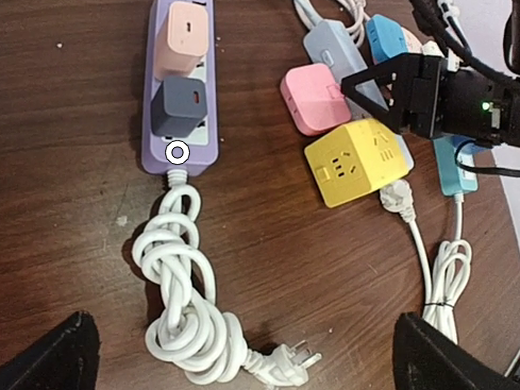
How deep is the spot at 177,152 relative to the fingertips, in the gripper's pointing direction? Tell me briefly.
About 154 mm, forward only.

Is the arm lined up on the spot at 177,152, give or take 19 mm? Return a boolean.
False

